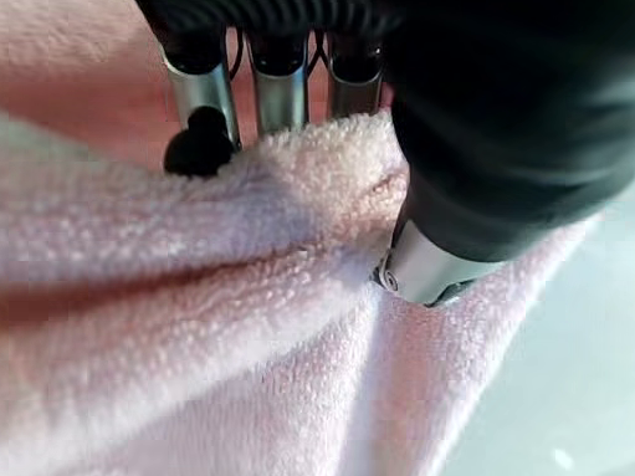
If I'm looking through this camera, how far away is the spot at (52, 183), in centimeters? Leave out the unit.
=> 13.6
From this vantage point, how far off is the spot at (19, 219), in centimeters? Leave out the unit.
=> 13.4
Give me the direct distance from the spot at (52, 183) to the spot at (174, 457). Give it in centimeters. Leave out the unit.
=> 10.5
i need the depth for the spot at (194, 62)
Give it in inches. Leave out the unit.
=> 4.9
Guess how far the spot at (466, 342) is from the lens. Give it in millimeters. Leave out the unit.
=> 138
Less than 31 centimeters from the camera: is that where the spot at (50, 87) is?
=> yes
